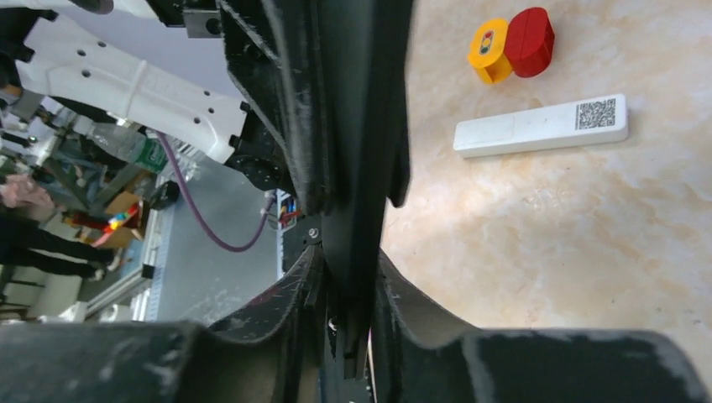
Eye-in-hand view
The distance from the camera to the point at [680, 269] is 24.9 cm.
Given the point at [175, 117] and the point at [627, 206], the farther one from the lens is the point at [175, 117].
The distance between the lens and the point at [606, 190] is 29.5 cm.
The distance between the lens and the point at [499, 97] is 39.2 cm.
The point at [326, 44] appears at a camera distance of 7.7 cm.
The camera sees the point at [470, 74] at a depth of 43.1 cm.
